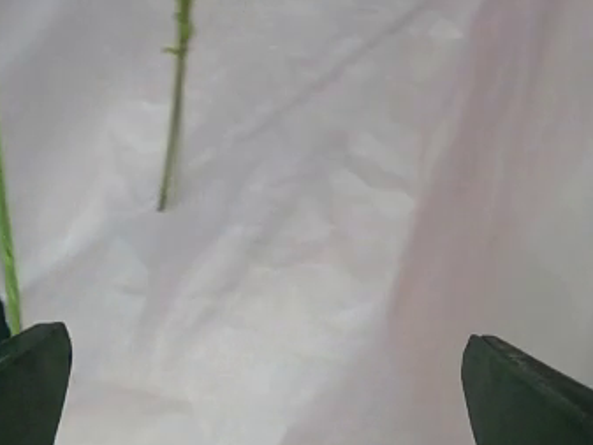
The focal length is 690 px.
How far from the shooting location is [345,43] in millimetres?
421

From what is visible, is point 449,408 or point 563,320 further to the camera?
point 449,408

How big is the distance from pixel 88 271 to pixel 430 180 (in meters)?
0.233

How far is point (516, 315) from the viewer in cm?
26.3

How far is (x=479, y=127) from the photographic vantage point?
307 millimetres

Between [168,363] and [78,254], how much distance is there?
105mm

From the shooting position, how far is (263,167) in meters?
0.425

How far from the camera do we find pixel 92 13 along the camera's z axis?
51.1 cm

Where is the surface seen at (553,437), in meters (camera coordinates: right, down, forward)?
(0.038, 0.032, 0.101)

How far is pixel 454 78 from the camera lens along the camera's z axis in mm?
383

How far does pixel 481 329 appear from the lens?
0.925 feet

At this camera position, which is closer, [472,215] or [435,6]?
[472,215]

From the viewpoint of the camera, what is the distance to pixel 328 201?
40.3 cm

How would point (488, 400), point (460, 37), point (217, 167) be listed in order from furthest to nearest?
1. point (217, 167)
2. point (460, 37)
3. point (488, 400)

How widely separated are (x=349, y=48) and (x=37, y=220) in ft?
0.810

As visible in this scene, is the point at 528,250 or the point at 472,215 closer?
the point at 528,250

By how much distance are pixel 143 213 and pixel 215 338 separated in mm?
101

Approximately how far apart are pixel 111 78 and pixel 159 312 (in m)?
0.175

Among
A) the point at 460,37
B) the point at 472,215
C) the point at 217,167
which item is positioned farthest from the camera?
the point at 217,167

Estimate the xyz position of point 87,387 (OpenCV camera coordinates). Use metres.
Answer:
(-0.135, 0.107, 0.435)

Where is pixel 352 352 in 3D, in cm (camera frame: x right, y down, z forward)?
(3.0, 7.1, 37.3)

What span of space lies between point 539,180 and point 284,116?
0.670ft

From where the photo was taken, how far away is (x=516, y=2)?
1.270ft
